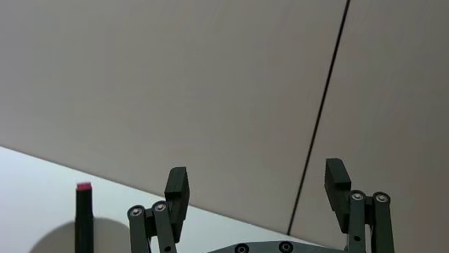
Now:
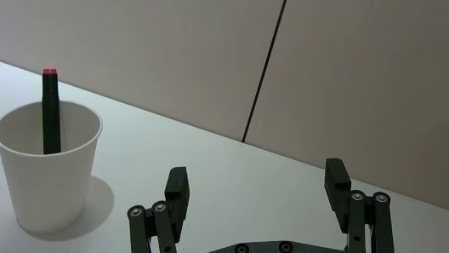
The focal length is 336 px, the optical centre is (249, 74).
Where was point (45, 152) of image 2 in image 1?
out of view
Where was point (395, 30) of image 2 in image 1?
out of view
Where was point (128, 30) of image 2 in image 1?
[171, 134]
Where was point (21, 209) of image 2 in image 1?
out of view
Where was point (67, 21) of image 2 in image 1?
[106, 127]
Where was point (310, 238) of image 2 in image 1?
out of view
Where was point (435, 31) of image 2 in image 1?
out of view
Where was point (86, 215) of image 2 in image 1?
out of view
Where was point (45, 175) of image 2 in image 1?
out of view
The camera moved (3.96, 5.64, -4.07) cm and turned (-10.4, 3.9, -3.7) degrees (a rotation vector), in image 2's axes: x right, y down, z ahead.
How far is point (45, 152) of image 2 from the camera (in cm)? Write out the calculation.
Same point in image 1: out of view, so can't triangulate
Estimated depth ~ 31.9 cm
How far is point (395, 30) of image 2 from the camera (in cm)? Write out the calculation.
Same point in image 1: out of view, so can't triangulate
Estimated depth ~ 40.8 cm
